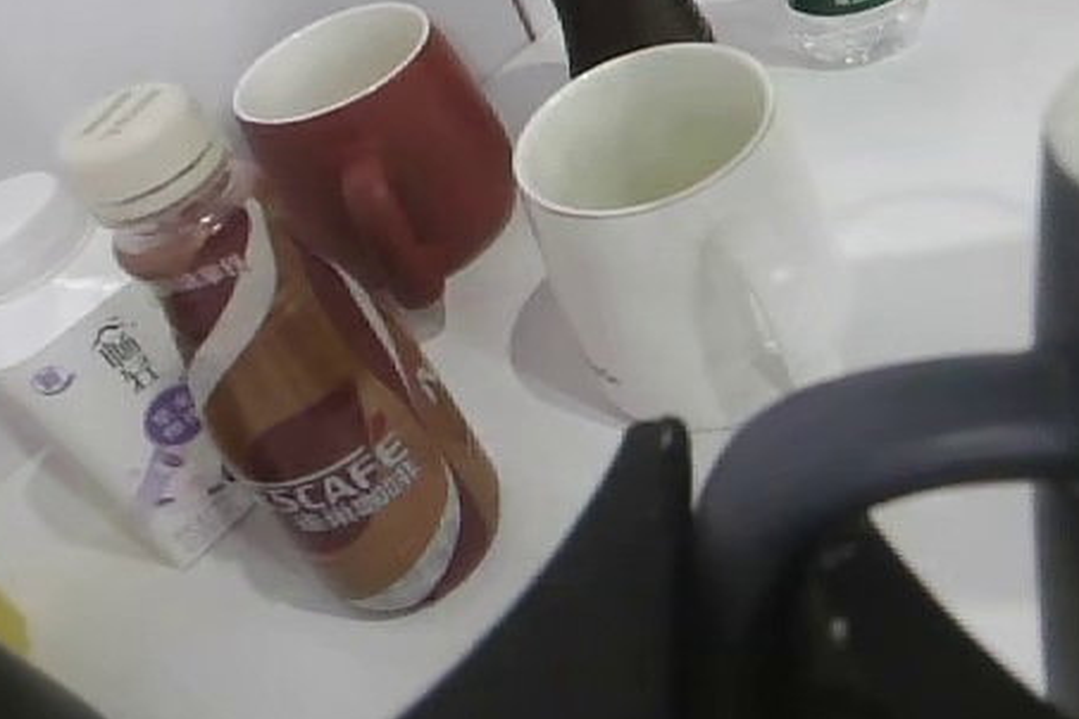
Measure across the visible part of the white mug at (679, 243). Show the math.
True span ~ 8.5 cm
Edges: (556, 292), (815, 191)
Span in pixels = sqrt((815 - 556)**2 + (292 - 191)**2) = 278 px
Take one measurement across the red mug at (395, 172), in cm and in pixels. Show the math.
True span ~ 11.5 cm
Edges: (301, 31), (461, 270)
Span in pixels = sqrt((461 - 301)**2 + (270 - 31)**2) = 288 px
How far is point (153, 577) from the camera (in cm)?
37.8
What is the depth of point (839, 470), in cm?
8.7
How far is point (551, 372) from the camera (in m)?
0.399
